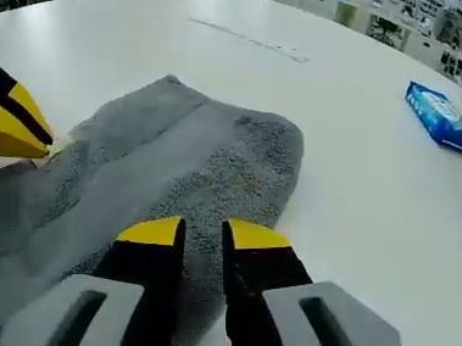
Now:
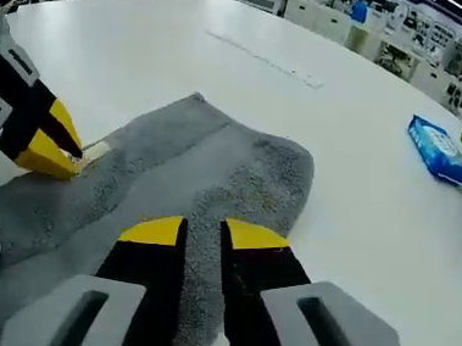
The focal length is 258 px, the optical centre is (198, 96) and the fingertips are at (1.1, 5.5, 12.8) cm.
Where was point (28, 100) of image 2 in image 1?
out of view
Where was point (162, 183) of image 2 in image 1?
[130, 173]
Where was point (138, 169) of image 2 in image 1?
[100, 160]
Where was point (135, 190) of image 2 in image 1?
[97, 183]
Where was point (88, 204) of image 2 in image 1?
[50, 200]
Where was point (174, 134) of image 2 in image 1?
[145, 120]
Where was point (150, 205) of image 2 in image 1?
[115, 197]
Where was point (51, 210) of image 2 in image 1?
[13, 208]
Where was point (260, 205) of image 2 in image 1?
[242, 189]
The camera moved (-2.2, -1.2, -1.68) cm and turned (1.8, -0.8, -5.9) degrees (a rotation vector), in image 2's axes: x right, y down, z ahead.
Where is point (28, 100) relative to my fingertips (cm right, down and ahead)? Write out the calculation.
In image 1: out of view, so can't triangulate
Depth: about 15.6 cm
Right of the camera: about -12.2 cm
Down from the camera: about 0.3 cm
From the fingertips = (right, down, depth) - fingertips = (-12.2, 0.3, 15.6) - (1.1, 5.5, 12.8) = (-13.3, -5.2, 2.8) cm
Between the fingers? no
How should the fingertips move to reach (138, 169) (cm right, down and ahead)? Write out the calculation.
In image 1: (100, 160)
Lens distortion: too large to triangulate
Depth: about 20.5 cm
Right of the camera: about -5.0 cm
Down from the camera: about 6.1 cm
From the fingertips = (right, down, depth) - fingertips = (-5.0, 6.1, 20.5) - (1.1, 5.5, 12.8) = (-6.1, 0.6, 7.7) cm
Between the fingers? no
